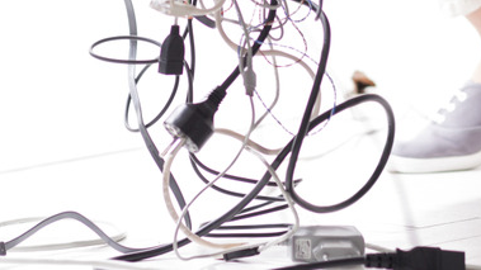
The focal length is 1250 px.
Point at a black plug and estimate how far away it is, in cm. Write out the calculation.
Location: (196, 121)
Opposite edges: (179, 137), (224, 90)
Apparent size = √((224 − 179)² + (137 − 90)²) = 65 px
Actual size ≈ 6.6 cm
Depth = focal length × actual size / apparent size = 1250 × 6.6 / 65 = 126.9 cm
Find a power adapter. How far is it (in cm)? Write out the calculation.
Location: (326, 244)
Opposite edges: (289, 245), (363, 241)
Apparent size = √((363 − 289)² + (245 − 241)²) = 74 px
Actual size ≈ 7.6 cm
Depth = focal length × actual size / apparent size = 1250 × 7.6 / 74 = 128.4 cm
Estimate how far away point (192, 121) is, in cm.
127.4
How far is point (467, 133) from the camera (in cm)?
191.4
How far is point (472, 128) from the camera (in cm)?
191.9
